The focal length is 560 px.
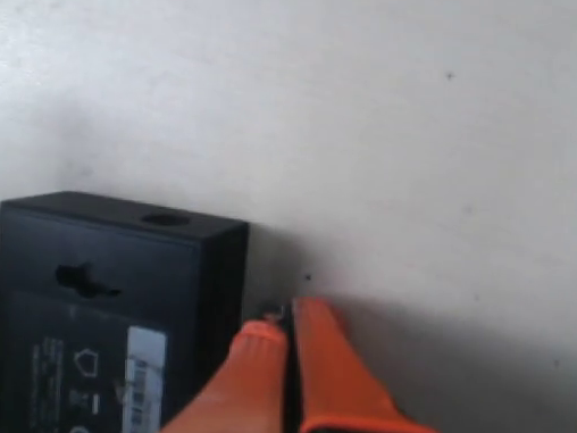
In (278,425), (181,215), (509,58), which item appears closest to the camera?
(278,425)

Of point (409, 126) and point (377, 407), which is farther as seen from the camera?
point (409, 126)

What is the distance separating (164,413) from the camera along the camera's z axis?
113 millimetres

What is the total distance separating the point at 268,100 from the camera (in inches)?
4.95

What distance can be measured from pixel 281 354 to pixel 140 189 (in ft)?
0.218

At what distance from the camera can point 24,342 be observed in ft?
0.402

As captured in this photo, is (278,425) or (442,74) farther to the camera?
(442,74)

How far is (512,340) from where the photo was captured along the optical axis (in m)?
0.115

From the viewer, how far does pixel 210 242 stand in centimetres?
10.9

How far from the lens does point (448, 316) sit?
4.66 inches

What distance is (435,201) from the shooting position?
11.6cm

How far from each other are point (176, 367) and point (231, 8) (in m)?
0.078

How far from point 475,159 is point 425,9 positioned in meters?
0.032

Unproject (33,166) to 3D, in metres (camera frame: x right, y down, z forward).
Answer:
(-0.068, -0.013, 0.151)

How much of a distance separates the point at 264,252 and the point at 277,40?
0.159 ft

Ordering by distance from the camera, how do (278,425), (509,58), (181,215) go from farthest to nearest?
(181,215), (509,58), (278,425)

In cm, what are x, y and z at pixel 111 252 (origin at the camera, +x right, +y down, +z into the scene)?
(-3.5, 0.7, 11.2)

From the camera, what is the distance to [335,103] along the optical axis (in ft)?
0.395

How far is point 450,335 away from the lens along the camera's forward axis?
4.68 inches

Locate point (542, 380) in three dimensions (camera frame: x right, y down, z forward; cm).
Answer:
(5.1, 3.3, 11.4)

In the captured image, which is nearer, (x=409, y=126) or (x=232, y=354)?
(x=232, y=354)

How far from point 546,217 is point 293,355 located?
0.183ft

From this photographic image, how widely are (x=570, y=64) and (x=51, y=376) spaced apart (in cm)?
12.1
